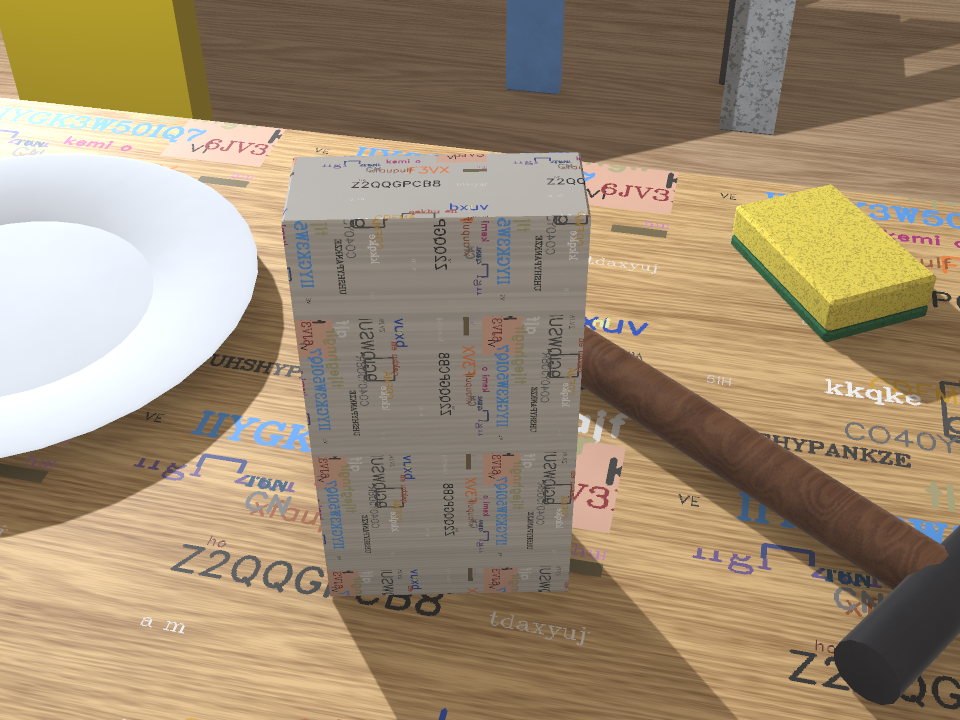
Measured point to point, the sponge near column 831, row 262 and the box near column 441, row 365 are 277 mm apart.
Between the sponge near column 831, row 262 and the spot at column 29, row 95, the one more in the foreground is the sponge near column 831, row 262.
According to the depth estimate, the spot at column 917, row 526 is 501 mm from the camera.
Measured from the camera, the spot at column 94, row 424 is 530 mm away.
